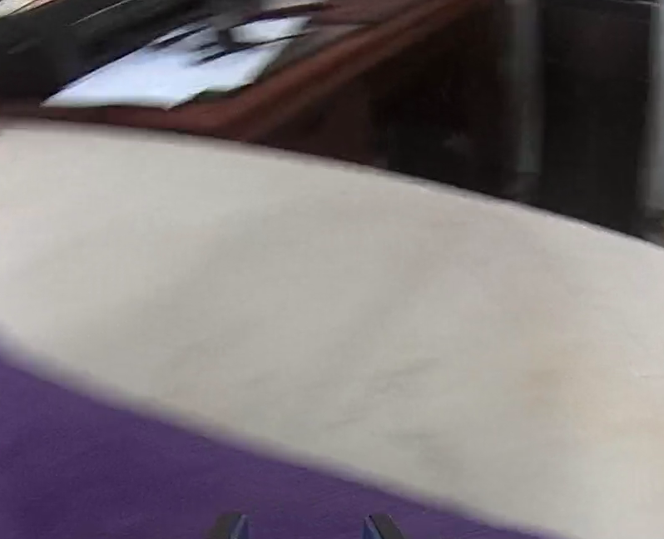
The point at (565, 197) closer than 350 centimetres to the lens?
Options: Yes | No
Yes
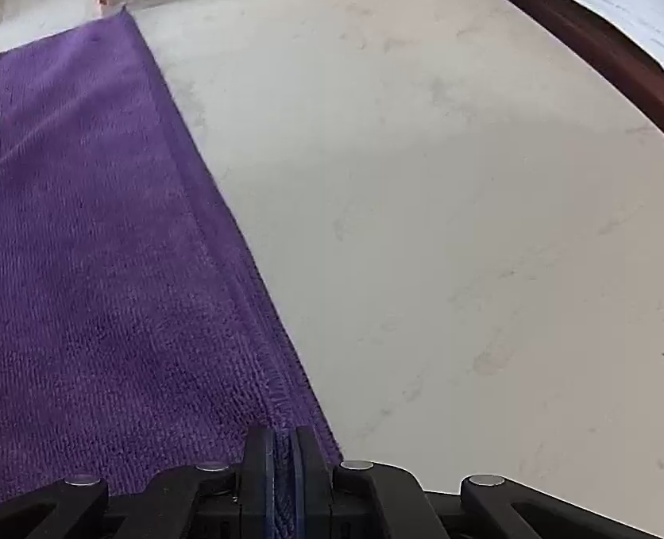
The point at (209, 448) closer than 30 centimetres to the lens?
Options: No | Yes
Yes
